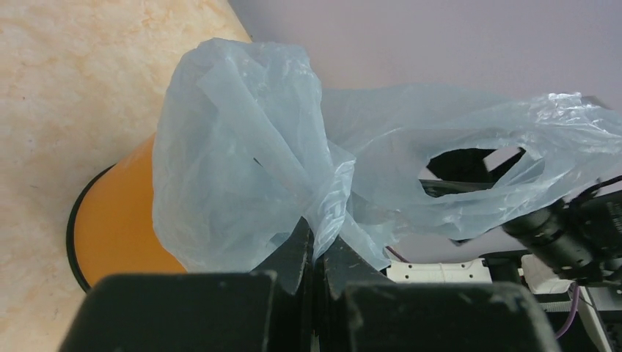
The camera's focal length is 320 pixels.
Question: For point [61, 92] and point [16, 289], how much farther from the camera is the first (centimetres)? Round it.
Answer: About 8cm.

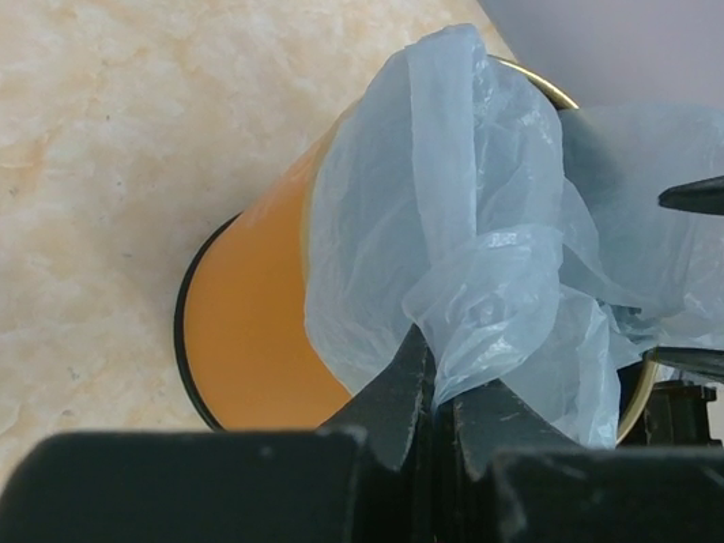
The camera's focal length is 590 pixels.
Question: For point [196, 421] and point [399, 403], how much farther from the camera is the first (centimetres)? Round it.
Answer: About 37cm.

